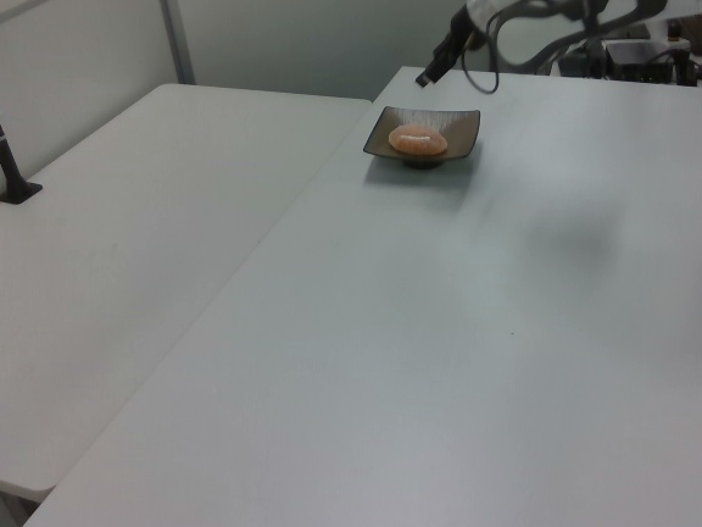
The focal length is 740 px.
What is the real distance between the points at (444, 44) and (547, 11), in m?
0.275
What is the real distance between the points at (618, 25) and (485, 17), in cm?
25.9
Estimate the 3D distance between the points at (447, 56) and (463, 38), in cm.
4.0
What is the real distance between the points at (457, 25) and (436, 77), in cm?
9.5
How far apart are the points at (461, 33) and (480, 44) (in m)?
0.039
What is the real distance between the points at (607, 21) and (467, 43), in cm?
30.1
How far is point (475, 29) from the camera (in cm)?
126.8
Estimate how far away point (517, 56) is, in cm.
110.9
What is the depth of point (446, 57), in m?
1.280
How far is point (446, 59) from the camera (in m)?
1.280
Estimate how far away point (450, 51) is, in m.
1.294
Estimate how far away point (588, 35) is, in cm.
104.7
